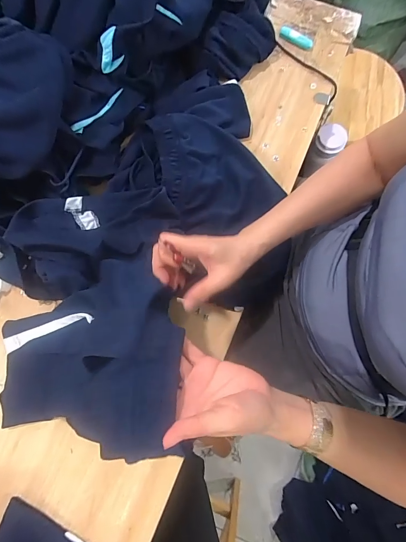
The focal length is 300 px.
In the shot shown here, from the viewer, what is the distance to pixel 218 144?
1.671ft

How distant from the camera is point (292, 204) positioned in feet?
1.248

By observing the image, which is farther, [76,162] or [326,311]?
[76,162]

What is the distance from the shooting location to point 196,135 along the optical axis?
505 millimetres

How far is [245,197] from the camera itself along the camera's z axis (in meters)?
0.491

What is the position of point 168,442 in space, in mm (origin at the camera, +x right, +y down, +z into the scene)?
(-26, 130, 229)

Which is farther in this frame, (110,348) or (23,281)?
(23,281)

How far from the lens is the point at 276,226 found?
0.375m

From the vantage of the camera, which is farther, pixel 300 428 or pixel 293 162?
pixel 293 162

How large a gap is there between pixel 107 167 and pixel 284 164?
1.003 feet

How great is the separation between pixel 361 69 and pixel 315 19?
0.263 meters

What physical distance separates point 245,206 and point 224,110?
0.189 m

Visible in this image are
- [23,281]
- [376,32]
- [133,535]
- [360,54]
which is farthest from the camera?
[376,32]

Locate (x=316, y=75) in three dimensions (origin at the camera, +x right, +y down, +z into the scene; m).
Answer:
(0.212, -0.364, 0.566)

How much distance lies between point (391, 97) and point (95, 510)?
41.98 inches

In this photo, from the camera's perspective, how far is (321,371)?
0.438 m

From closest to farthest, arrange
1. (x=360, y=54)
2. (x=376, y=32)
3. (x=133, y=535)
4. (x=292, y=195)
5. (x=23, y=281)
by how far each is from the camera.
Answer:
1. (x=292, y=195)
2. (x=133, y=535)
3. (x=23, y=281)
4. (x=360, y=54)
5. (x=376, y=32)

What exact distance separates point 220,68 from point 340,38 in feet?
0.798

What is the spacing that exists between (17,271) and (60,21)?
37.8 cm

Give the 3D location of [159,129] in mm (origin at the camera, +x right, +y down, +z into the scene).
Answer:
(-70, -228, 492)

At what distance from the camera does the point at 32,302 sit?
1.628 ft

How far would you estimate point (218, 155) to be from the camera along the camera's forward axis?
504 millimetres

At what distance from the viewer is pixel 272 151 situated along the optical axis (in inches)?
21.44
